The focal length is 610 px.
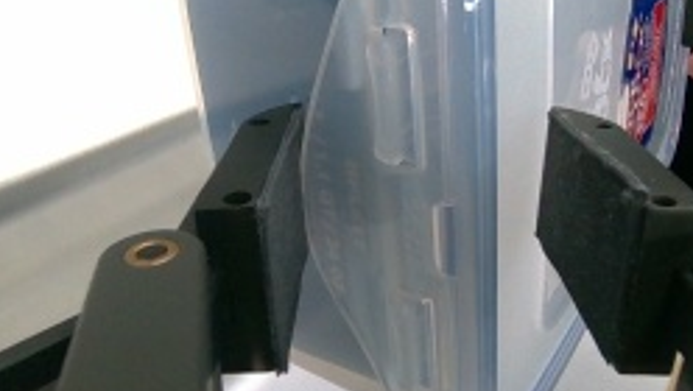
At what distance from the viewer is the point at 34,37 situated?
0.413 metres

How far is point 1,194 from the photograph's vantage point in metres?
0.333

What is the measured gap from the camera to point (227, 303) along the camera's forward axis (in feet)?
0.277

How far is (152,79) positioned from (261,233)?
380 mm

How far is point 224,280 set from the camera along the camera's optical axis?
8.3 cm

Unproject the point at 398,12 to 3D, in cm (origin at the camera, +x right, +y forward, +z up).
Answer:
(0.9, 9.9, 3.0)

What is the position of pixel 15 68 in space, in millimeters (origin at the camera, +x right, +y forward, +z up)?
(-208, 391, 80)

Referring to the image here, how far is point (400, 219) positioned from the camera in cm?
11.7

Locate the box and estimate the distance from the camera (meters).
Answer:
[451,46], 0.096 meters

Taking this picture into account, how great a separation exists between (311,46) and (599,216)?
2.56 inches

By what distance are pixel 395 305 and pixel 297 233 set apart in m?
0.035

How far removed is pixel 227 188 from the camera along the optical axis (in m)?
0.085

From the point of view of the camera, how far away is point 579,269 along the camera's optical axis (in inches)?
3.78

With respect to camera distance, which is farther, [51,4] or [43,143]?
[51,4]

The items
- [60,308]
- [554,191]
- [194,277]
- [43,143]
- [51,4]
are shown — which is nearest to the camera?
[194,277]

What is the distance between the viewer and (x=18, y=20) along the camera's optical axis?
0.415m

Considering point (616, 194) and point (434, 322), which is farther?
point (434, 322)
